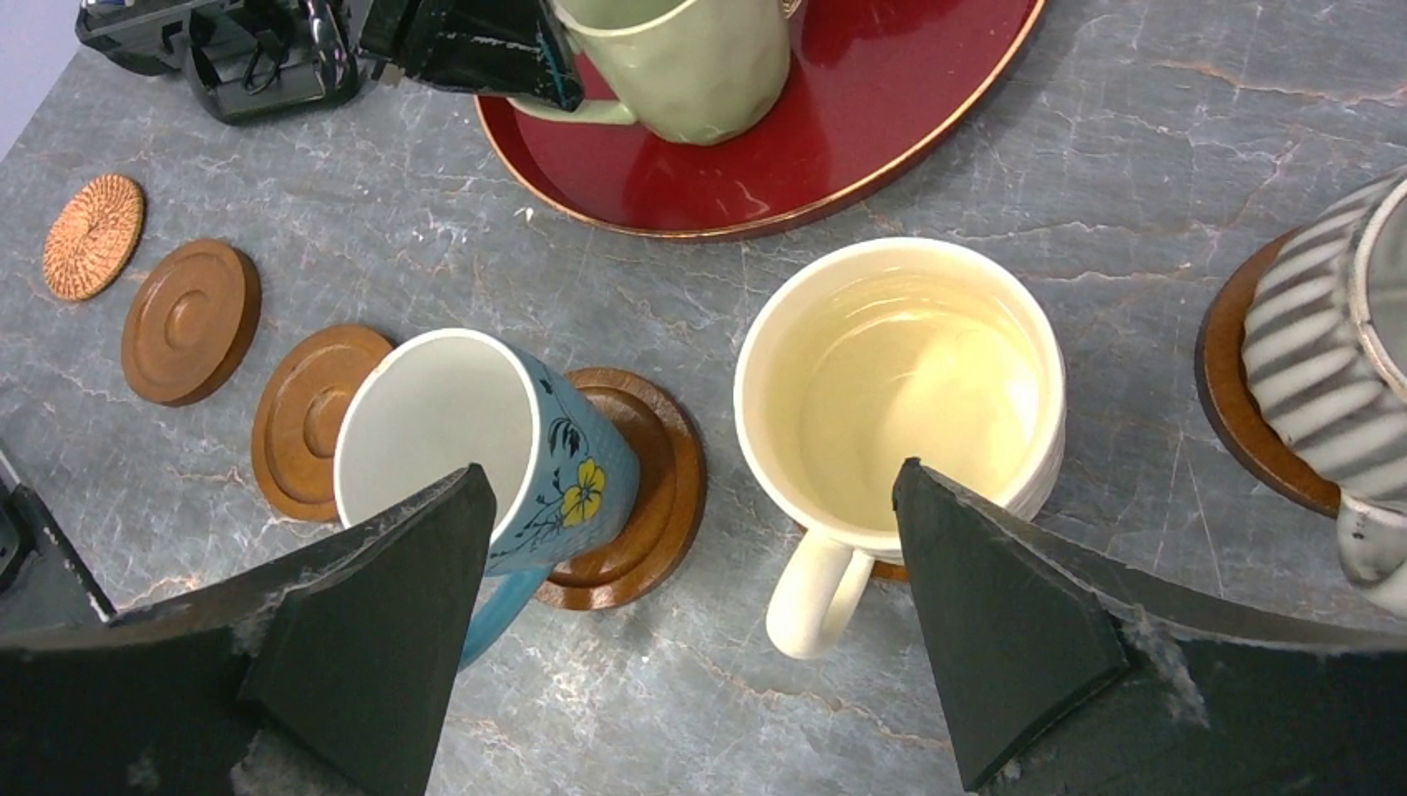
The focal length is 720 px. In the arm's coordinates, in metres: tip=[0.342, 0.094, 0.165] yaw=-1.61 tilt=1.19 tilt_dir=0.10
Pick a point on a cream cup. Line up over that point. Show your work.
Cream cup: at (905, 390)
Where the gripper would land: (819, 541)
Error right in the picture ≈ 0.039 m
Error up in the picture ≈ 0.055 m
Picture right, in the arm's axes = (cos(yaw), sin(yaw)) = (cos(-1.61), sin(-1.61)) = (-0.039, -0.999)
Picture up, in the arm's axes = (-sin(yaw), cos(yaw)) = (0.999, -0.039)
Move = error right × picture right + error up × picture up = 0.039 × (-0.039, -0.999) + 0.055 × (0.999, -0.039) = (0.053, -0.041) m
New position = tip + move = (0.342, 0.094) + (0.053, -0.041) = (0.395, 0.053) m
Distance to move = √(0.053² + (-0.041)²) = 0.067 m
Already lined up (within 0.02 m)? 0.067 ≥ 0.02, so no
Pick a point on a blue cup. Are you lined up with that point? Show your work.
Blue cup: at (465, 448)
Where the gripper would land: (819, 541)
Error right in the picture ≈ -0.124 m
Error up in the picture ≈ 0.033 m
Picture right, in the arm's axes = (cos(yaw), sin(yaw)) = (cos(-1.61), sin(-1.61)) = (-0.039, -0.999)
Picture up, in the arm's axes = (-sin(yaw), cos(yaw)) = (0.999, -0.039)
Move = error right × picture right + error up × picture up = -0.124 × (-0.039, -0.999) + 0.033 × (0.999, -0.039) = (0.038, 0.123) m
New position = tip + move = (0.342, 0.094) + (0.038, 0.123) = (0.380, 0.217) m
Distance to move = √(0.038² + 0.123²) = 0.129 m
Lined up (within 0.02 m)? 0.129 ≥ 0.02, so no
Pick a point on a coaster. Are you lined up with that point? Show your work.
Coaster: at (647, 501)
Where the gripper would land: (819, 541)
Error right in the picture ≈ -0.073 m
Error up in the picture ≈ 0.018 m
Picture right, in the arm's axes = (cos(yaw), sin(yaw)) = (cos(-1.61), sin(-1.61)) = (-0.039, -0.999)
Picture up, in the arm's axes = (-sin(yaw), cos(yaw)) = (0.999, -0.039)
Move = error right × picture right + error up × picture up = -0.073 × (-0.039, -0.999) + 0.018 × (0.999, -0.039) = (0.021, 0.072) m
New position = tip + move = (0.342, 0.094) + (0.021, 0.072) = (0.363, 0.166) m
Distance to move = √(0.021² + 0.072²) = 0.075 m
Lined up (within 0.02 m)? 0.075 ≥ 0.02, so no
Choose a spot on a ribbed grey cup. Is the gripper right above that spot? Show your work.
Ribbed grey cup: at (1328, 365)
Where the gripper would land: (819, 541)
Error right in the picture ≈ 0.148 m
Error up in the picture ≈ 0.035 m
Picture right, in the arm's axes = (cos(yaw), sin(yaw)) = (cos(-1.61), sin(-1.61)) = (-0.039, -0.999)
Picture up, in the arm's axes = (-sin(yaw), cos(yaw)) = (0.999, -0.039)
Move = error right × picture right + error up × picture up = 0.148 × (-0.039, -0.999) + 0.035 × (0.999, -0.039) = (0.029, -0.149) m
New position = tip + move = (0.342, 0.094) + (0.029, -0.149) = (0.371, -0.055) m
Distance to move = √(0.029² + (-0.149)²) = 0.152 m
Lined up (within 0.02 m)? 0.152 ≥ 0.02, so no
